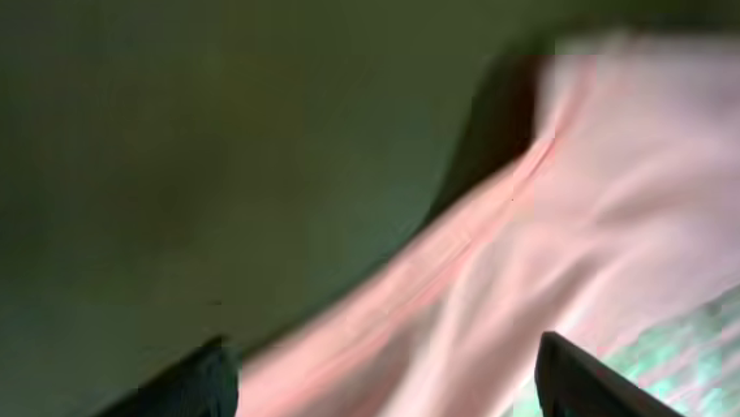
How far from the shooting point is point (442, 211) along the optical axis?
0.174m

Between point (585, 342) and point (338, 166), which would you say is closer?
point (338, 166)

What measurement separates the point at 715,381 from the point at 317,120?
0.254 meters

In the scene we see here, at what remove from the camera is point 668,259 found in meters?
0.213

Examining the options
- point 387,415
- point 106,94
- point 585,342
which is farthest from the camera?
point 585,342

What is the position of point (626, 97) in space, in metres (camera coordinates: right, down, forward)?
(0.129, -0.056, 0.206)

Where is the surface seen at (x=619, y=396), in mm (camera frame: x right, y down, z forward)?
(39, 29, 63)

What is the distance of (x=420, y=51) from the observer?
0.565ft

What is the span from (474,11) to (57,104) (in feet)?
0.521

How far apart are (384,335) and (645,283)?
0.464 ft

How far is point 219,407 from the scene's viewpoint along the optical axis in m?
0.088

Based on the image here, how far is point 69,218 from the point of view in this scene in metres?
0.135

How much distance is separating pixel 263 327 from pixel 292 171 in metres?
0.057

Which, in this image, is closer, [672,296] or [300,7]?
[300,7]

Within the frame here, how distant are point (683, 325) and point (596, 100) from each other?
129 millimetres

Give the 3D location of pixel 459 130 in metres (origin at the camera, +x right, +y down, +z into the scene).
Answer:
(0.038, -0.033, 0.177)

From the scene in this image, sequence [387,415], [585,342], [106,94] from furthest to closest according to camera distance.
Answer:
[585,342] > [387,415] > [106,94]

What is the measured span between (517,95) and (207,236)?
0.463 feet

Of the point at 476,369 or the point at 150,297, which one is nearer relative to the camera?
the point at 150,297

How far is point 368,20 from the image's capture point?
166 mm

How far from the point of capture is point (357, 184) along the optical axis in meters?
0.163

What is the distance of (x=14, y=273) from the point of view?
13.1cm

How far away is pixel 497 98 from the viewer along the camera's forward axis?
0.601 ft
